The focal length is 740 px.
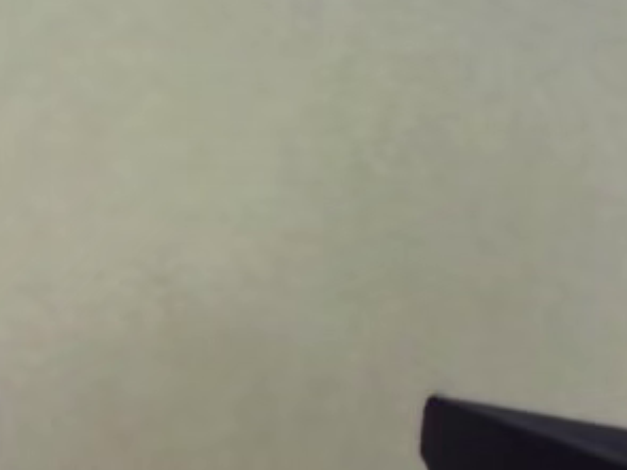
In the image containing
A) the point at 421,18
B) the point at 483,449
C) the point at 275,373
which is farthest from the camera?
the point at 421,18

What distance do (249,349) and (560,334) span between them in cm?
14.7

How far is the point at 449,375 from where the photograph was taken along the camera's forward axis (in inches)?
11.32

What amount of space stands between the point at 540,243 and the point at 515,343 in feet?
0.17

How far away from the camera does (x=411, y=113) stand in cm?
32.4

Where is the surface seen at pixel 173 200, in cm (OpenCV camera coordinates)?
(-5.1, -1.3, 26.6)

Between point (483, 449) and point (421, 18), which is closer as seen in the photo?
point (483, 449)

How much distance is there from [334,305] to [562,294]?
0.385 feet

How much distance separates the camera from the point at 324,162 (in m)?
0.30

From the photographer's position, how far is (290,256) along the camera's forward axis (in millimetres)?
277

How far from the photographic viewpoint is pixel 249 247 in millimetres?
272

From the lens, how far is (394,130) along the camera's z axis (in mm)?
317

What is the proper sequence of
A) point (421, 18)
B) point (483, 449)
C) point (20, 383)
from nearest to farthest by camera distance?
point (483, 449) → point (20, 383) → point (421, 18)

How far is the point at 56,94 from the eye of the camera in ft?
0.86

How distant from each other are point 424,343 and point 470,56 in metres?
0.15

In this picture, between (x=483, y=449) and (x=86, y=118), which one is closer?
(x=483, y=449)

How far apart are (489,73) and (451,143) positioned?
2.10 inches

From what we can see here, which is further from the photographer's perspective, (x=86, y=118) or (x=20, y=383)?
(x=86, y=118)

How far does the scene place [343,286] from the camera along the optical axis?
0.28 m

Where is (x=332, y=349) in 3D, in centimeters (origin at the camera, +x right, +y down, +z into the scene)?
(0.8, 4.3, 27.1)

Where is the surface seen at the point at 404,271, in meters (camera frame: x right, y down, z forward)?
(0.037, 0.014, 0.295)

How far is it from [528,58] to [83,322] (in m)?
0.26

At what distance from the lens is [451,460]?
10.4cm
